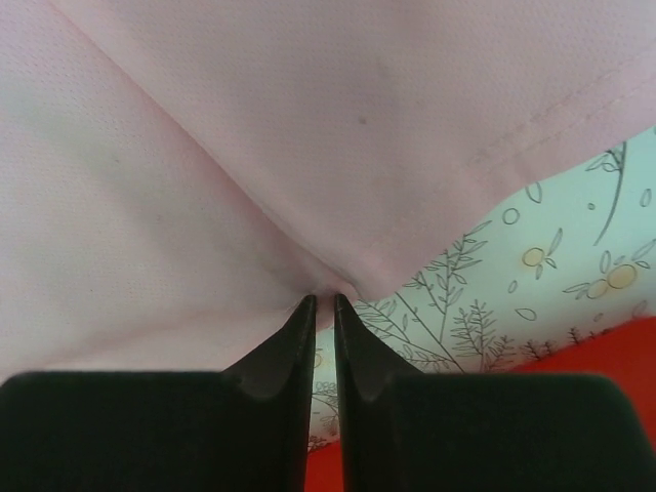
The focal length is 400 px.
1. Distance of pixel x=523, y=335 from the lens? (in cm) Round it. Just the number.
17
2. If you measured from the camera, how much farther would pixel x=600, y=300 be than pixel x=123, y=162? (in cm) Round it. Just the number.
5
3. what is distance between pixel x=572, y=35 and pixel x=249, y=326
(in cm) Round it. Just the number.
14
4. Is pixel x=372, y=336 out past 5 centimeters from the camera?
Yes
